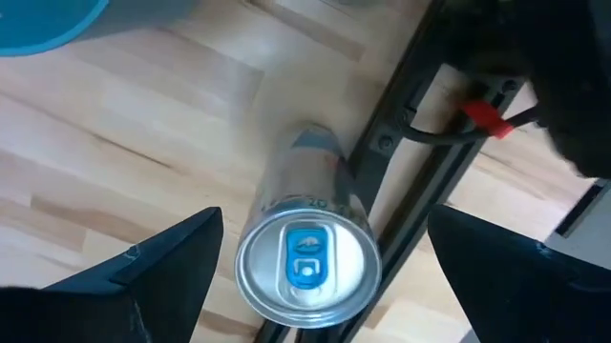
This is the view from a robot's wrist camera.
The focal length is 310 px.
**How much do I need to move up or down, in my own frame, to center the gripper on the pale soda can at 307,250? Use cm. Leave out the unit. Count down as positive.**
0.7

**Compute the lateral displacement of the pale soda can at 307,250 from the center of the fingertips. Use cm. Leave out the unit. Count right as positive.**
-0.9

